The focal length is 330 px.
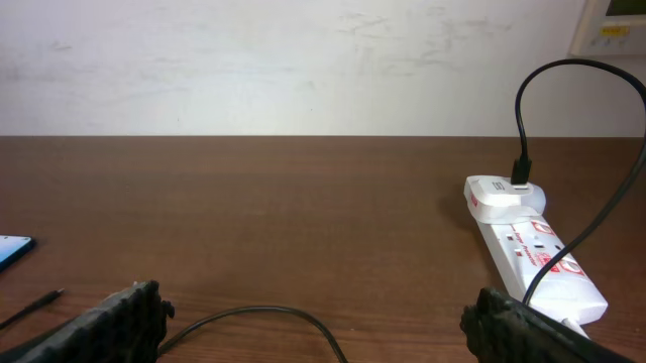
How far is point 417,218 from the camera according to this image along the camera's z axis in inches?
15.75

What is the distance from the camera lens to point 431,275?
32.1cm

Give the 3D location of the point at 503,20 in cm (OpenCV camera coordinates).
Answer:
(28.6, -25.0, 50.6)

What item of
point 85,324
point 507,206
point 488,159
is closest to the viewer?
point 85,324

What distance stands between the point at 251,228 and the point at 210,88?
33.0cm

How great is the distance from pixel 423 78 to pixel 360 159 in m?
0.181

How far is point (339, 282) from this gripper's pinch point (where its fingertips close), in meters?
0.234

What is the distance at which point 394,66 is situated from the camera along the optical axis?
0.556 metres

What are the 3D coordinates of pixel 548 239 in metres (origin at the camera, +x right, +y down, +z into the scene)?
(0.227, 0.059, 0.322)

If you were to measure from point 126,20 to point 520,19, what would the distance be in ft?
2.116

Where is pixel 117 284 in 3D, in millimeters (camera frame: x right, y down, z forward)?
(-204, 105, 327)

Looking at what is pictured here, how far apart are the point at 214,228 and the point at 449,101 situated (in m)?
0.446

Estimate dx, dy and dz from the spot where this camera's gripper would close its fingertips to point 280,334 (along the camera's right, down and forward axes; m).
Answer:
(-0.033, 0.094, 0.179)

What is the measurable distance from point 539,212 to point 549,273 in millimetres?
78

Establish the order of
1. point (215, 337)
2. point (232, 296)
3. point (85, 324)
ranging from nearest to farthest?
point (85, 324) → point (215, 337) → point (232, 296)

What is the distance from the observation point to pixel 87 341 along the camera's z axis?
0.066 m

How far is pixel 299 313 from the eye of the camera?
0.948 ft

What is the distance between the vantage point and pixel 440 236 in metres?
0.371

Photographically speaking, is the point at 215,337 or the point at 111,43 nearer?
the point at 215,337

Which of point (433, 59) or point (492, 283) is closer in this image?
point (492, 283)

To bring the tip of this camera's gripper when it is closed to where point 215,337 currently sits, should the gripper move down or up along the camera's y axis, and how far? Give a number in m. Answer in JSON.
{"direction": "down", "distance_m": 0.097}

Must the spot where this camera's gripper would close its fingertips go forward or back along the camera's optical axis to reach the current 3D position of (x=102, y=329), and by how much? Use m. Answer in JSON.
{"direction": "back", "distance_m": 0.025}

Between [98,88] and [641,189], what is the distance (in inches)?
35.24

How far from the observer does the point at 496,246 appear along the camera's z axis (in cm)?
32.9

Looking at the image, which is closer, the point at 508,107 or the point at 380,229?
the point at 380,229

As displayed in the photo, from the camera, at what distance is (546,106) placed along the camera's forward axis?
56.4 cm

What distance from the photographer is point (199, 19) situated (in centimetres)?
54.5
